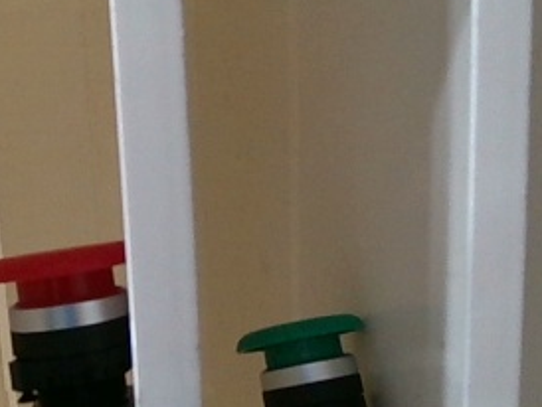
Distance of the red-capped button @ (56, 330) from the lens? [mm] No need to be exact. Answer: Approximately 189 millimeters
Where along the depth axis is the surface at (56, 366), counting from the camera? [mm] No need to be exact. Answer: Approximately 189 millimeters
For this image, determine the depth of the surface at (335, 26). [mm] No need to be exact. Answer: Approximately 223 millimeters
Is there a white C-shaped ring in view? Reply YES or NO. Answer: NO
